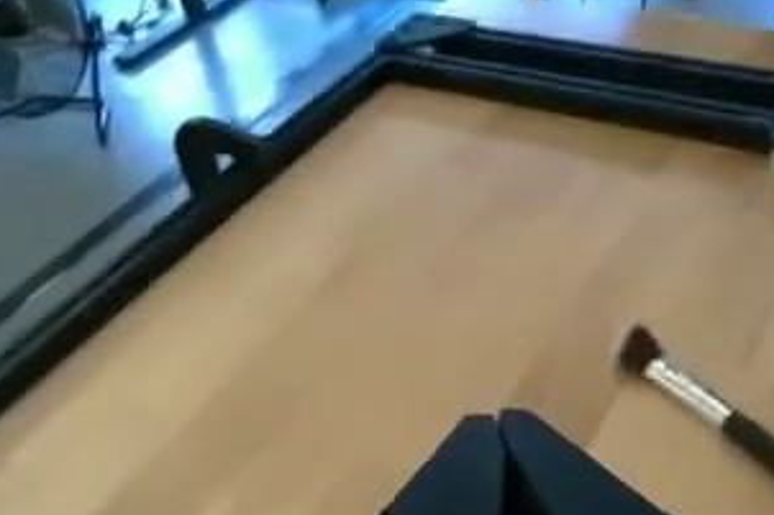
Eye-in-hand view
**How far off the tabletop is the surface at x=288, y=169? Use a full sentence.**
The surface at x=288, y=169 is 0.0 centimetres above the tabletop.

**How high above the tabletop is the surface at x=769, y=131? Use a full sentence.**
Measured up from the tabletop, the surface at x=769, y=131 is at 1.8 centimetres.

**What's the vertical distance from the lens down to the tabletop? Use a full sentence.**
The camera is 32.0 centimetres above the tabletop.

